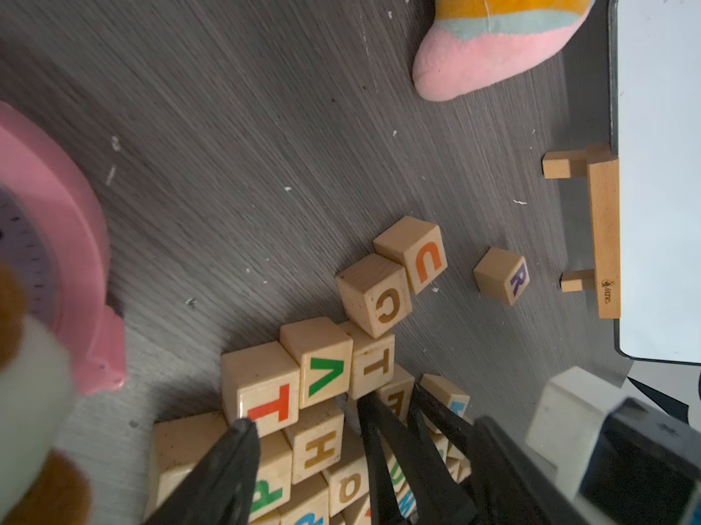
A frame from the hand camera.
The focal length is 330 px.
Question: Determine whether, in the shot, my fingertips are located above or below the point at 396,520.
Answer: Above

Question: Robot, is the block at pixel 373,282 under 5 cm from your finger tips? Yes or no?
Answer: No

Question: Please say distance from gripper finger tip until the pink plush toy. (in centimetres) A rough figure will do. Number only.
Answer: 16

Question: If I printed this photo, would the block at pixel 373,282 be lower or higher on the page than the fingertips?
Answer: Higher

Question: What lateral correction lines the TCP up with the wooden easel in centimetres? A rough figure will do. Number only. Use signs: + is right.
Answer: 18

